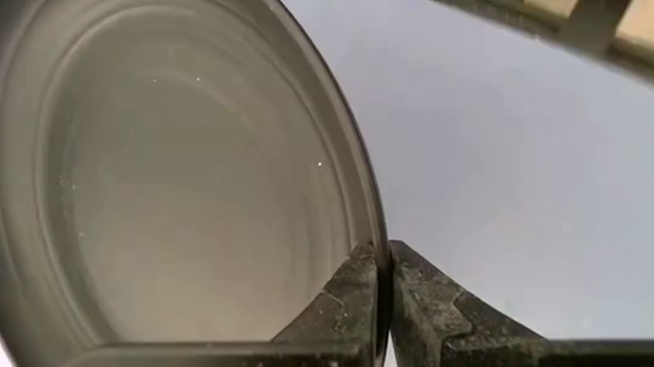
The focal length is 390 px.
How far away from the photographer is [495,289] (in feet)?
0.743

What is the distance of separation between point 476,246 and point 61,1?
23.1 cm

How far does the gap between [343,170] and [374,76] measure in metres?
0.162

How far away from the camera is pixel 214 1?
124 millimetres

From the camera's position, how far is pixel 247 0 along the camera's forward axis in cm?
11.7

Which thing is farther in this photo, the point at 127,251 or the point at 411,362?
the point at 127,251

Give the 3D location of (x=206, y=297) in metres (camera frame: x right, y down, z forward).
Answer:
(-0.046, 0.044, 0.151)

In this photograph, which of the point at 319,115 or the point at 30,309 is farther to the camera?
the point at 30,309

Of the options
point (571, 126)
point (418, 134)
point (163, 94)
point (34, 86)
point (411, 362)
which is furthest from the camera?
point (418, 134)

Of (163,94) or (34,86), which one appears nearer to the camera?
(163,94)

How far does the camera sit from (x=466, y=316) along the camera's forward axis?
0.062 metres

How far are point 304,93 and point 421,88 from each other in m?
0.151

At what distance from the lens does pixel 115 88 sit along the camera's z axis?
0.155 m

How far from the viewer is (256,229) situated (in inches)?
5.46

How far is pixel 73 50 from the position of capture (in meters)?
0.158

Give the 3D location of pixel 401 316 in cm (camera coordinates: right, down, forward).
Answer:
(1.7, 2.9, 8.4)

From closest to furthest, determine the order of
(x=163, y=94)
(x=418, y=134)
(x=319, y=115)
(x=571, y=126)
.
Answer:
1. (x=319, y=115)
2. (x=163, y=94)
3. (x=571, y=126)
4. (x=418, y=134)

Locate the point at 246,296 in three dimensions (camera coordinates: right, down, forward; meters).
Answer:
(-0.029, 0.041, 0.144)

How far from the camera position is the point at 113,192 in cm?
16.4

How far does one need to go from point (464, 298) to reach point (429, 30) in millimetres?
220

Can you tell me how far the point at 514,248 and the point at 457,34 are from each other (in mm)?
136

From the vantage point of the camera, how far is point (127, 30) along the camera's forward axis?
0.145 metres

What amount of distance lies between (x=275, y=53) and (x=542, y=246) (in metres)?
0.186
